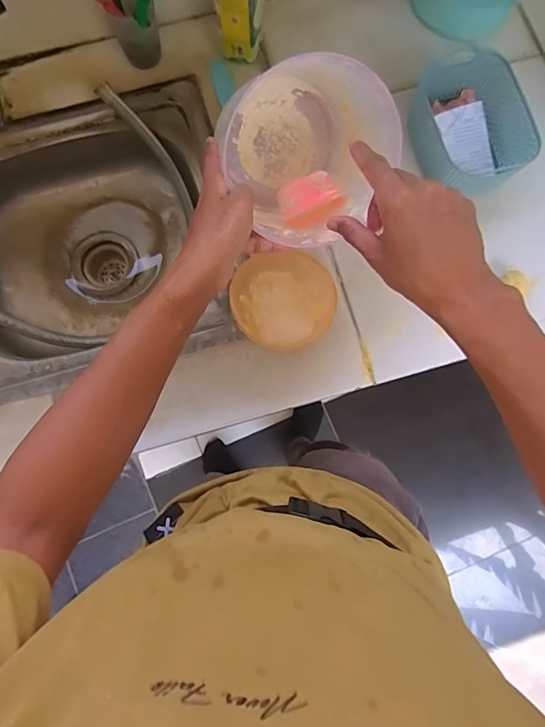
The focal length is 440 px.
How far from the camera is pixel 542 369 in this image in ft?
0.998

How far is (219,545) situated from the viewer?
0.372 metres

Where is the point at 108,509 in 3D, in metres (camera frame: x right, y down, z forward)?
(-0.495, 0.434, 1.333)

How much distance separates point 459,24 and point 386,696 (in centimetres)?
76.0

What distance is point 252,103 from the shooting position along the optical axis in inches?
18.35

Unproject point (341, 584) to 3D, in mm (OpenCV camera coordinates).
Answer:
(48, 157, 332)

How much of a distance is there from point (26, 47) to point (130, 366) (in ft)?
1.885

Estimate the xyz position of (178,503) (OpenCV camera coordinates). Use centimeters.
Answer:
(-10.9, 15.8, 51.1)

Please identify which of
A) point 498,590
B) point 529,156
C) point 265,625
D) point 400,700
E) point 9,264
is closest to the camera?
point 400,700

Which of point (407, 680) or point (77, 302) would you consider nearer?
point (407, 680)

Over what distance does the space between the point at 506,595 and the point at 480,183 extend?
116.2cm

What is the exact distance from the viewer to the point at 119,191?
0.703m

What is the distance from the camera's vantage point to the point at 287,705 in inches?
8.62

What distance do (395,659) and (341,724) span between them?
0.061 meters

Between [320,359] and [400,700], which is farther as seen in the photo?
[320,359]

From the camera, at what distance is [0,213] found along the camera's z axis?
633 millimetres

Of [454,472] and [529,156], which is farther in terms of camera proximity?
[454,472]

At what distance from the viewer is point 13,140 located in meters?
0.595

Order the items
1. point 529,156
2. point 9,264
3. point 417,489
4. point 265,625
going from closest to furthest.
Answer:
point 265,625 → point 529,156 → point 9,264 → point 417,489

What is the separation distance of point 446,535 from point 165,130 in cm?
138.0

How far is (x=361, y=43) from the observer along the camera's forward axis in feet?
2.090

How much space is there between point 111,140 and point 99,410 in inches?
19.52

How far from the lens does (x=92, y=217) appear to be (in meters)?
0.691
